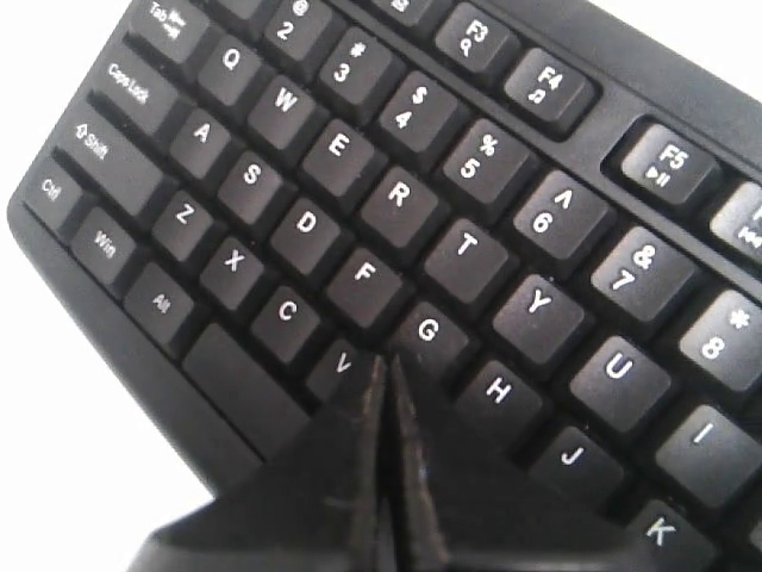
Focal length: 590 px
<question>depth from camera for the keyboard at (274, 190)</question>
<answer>Roughly 142 mm</answer>
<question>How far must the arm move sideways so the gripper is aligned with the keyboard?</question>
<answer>27 mm left</answer>
